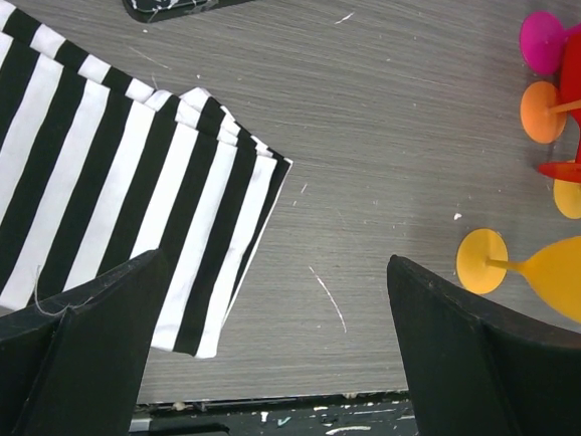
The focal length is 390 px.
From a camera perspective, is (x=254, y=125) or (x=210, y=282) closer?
(x=210, y=282)

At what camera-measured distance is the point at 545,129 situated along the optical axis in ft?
1.562

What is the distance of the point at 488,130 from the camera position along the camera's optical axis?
17.66 inches

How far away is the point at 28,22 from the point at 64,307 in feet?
0.996

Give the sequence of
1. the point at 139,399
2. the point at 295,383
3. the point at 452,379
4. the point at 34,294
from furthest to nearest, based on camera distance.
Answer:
1. the point at 295,383
2. the point at 139,399
3. the point at 34,294
4. the point at 452,379

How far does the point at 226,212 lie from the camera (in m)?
0.339

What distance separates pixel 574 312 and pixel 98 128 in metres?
0.417

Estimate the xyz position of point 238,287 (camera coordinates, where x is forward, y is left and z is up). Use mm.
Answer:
(354, 47, -63)

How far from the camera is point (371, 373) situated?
406mm

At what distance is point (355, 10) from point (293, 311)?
0.302 m

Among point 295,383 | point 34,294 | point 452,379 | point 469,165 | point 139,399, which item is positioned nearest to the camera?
point 452,379

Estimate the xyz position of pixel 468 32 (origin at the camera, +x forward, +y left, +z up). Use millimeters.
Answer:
(436, -198, 206)

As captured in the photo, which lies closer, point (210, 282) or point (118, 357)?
point (118, 357)

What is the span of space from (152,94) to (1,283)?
185mm

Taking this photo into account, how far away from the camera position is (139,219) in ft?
1.045

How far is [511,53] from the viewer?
0.458 metres

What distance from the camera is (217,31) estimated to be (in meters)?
0.343

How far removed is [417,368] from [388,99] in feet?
1.104

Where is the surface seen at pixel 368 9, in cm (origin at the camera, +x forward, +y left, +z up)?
(39.3, -7.8, 21.0)

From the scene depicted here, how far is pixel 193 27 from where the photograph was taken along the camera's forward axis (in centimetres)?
33.6

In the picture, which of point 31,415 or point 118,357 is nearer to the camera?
point 31,415

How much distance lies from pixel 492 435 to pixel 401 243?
1.126 ft

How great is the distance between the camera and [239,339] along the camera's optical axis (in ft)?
1.175
